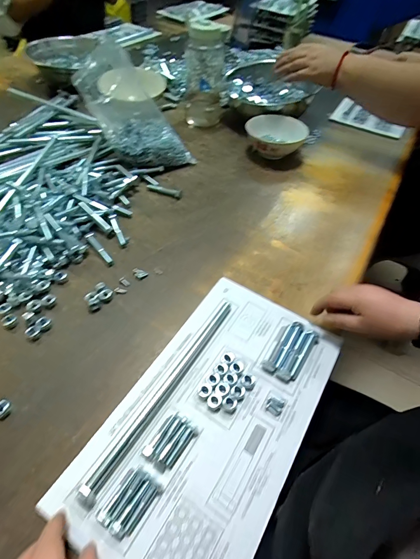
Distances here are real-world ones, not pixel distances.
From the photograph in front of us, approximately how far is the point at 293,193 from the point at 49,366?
528 mm

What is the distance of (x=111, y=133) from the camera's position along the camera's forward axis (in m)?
0.609

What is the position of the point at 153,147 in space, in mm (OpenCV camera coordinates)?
(-113, -264, 612)

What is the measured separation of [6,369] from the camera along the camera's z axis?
0.370m

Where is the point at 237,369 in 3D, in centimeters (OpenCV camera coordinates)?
(3.3, 11.0, 37.3)

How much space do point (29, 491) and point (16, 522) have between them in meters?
0.024

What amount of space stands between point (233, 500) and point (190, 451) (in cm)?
6.0

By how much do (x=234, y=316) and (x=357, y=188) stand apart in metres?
0.433

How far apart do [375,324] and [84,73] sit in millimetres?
628

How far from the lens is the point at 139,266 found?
48.0 cm

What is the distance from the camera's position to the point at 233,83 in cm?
81.1

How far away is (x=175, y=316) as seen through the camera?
16.97 inches

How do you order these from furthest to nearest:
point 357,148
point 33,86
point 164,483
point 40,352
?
point 33,86
point 357,148
point 40,352
point 164,483

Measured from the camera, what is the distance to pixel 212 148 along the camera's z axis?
724 millimetres

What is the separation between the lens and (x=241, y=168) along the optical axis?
687 millimetres

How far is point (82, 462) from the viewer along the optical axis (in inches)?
12.14

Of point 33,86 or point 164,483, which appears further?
point 33,86

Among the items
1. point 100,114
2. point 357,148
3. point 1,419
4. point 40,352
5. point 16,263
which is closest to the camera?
point 1,419

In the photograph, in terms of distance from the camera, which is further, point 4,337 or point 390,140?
point 390,140

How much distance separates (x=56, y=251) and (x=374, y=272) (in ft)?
4.437

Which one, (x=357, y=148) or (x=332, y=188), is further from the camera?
(x=357, y=148)

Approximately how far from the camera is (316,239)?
543 mm

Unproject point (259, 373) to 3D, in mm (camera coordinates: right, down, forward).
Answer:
(60, 115, 375)
